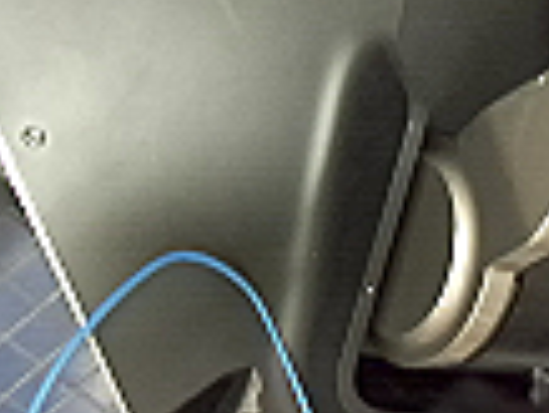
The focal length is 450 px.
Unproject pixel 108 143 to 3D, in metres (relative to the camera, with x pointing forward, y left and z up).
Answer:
(0.237, 0.083, 0.032)

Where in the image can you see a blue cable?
(264, 319)

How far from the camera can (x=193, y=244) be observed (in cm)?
25.4

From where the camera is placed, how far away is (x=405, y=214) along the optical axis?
0.808ft

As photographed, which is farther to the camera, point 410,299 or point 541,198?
point 410,299

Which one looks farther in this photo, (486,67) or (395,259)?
(486,67)

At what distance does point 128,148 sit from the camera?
0.788 feet

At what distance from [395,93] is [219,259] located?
13.6cm

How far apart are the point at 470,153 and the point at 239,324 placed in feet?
0.52

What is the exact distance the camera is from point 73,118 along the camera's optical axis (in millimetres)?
232

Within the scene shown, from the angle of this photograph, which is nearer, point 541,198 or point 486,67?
point 541,198

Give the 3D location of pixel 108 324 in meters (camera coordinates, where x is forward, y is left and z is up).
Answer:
(0.244, 0.087, -0.062)

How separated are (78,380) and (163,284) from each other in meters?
0.42

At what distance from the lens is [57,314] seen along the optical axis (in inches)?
22.23

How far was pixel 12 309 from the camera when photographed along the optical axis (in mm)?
550

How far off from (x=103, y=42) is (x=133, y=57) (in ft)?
0.05

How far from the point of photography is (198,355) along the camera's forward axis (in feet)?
0.85

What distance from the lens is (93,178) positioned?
23.6 centimetres
